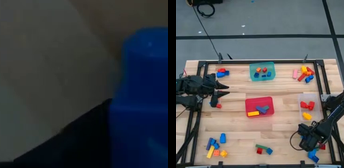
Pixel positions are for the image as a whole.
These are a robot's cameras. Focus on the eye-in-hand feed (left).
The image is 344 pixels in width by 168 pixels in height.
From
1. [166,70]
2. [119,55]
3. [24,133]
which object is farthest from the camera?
[24,133]

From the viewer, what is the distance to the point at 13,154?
145mm

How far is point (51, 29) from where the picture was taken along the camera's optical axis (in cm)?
11.1

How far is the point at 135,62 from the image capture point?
88 mm

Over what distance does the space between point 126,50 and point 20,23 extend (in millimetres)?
49

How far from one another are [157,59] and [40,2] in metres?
0.054

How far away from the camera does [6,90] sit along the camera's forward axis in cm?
13.0

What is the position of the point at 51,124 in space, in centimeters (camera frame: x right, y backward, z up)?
(-1.5, -13.1, -1.9)

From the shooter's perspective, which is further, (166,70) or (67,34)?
(67,34)

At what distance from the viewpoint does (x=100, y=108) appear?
95mm

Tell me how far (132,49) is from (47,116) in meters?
0.059

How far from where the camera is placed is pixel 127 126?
8.8 cm

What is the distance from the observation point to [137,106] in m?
0.088

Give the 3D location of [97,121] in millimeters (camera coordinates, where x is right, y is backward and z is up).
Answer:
(5, -85, -12)

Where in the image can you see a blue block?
[160, 119]

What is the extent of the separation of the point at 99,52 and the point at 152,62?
0.030 metres

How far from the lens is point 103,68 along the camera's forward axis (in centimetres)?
11.1

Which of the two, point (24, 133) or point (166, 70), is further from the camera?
point (24, 133)
